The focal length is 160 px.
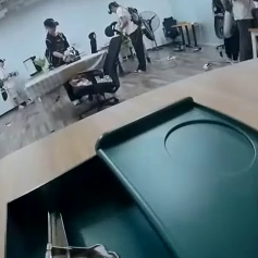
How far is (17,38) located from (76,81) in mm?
3736

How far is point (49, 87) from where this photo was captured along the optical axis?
2.11 m

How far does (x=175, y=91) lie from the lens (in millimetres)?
486

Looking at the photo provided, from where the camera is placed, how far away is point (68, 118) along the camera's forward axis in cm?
267.4

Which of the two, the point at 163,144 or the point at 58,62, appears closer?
the point at 163,144

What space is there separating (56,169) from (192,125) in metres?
0.23

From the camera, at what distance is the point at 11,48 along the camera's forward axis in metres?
4.20

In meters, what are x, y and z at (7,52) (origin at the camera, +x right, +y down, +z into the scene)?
(-3.307, -2.629, 4.169)

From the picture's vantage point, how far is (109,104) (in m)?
2.58

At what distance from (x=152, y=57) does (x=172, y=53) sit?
1.968 feet

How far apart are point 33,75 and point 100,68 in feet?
9.38

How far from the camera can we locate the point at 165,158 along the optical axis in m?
0.16

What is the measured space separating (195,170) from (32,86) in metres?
2.31

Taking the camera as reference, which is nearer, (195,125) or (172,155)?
(172,155)

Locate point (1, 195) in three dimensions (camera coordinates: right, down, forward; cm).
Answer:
(-23.4, 11.8, 23.0)

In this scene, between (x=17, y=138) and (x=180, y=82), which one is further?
(x=17, y=138)

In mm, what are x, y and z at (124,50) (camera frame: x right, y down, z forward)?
(-2, -2143, 4836)

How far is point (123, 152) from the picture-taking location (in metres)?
0.17

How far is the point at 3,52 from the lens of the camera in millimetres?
4117

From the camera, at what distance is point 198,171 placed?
144 mm

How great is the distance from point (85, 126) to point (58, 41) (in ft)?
9.10

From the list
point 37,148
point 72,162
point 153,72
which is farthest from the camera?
point 153,72

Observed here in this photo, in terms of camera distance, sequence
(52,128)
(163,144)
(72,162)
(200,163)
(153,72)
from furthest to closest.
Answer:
(153,72) → (52,128) → (72,162) → (163,144) → (200,163)
